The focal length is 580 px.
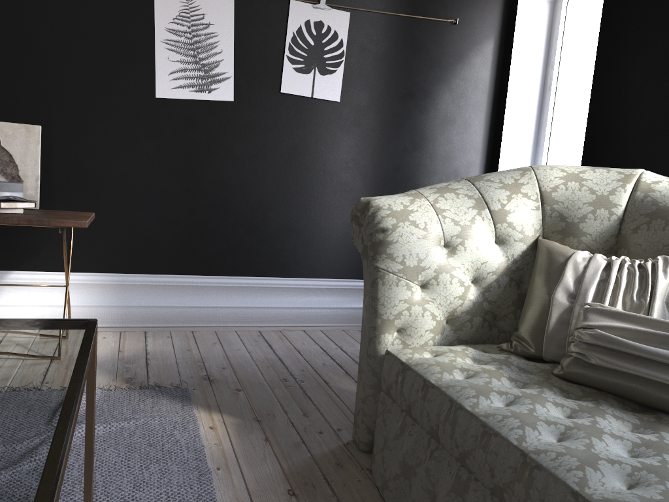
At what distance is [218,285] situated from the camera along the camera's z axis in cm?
375

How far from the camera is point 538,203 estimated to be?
2.24 m

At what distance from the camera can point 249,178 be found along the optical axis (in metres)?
3.73

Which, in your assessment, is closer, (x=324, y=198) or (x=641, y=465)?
(x=641, y=465)

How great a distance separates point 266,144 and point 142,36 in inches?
37.3

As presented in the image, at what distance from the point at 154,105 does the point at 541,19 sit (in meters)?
2.76

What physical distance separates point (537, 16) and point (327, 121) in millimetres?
1715

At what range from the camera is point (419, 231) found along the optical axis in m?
2.12

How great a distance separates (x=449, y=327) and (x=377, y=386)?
0.35 m

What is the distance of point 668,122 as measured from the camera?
2.87 meters

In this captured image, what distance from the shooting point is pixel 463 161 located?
4.21 metres

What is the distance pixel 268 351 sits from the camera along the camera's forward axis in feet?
10.9

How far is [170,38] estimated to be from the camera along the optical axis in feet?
11.3

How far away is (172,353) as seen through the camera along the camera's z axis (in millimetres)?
3129

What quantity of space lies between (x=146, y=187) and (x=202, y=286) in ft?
2.32

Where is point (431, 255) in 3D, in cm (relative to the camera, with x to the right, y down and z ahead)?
(36, -3, 212)

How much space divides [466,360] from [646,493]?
0.82 m

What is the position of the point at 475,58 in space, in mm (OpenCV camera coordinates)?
(1004, -1448, 4111)

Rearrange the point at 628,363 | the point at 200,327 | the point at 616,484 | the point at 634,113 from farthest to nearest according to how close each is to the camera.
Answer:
the point at 200,327 → the point at 634,113 → the point at 628,363 → the point at 616,484

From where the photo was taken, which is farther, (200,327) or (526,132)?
(526,132)

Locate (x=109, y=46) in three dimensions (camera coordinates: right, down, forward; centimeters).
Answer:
(-130, -125, 335)

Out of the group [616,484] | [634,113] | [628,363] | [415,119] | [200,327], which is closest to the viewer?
[616,484]

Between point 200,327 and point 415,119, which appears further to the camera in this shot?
point 415,119
